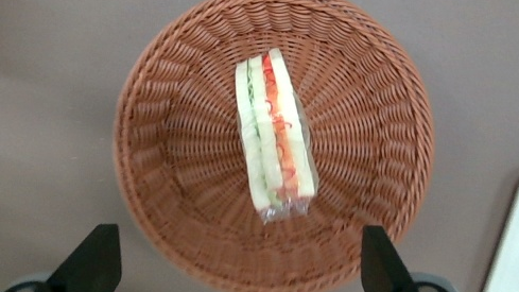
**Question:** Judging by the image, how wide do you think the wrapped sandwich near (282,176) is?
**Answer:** 2.1 in

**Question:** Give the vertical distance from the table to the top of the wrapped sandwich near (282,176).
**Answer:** 5.0 in

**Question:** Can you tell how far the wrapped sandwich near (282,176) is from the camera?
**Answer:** 12.3 in

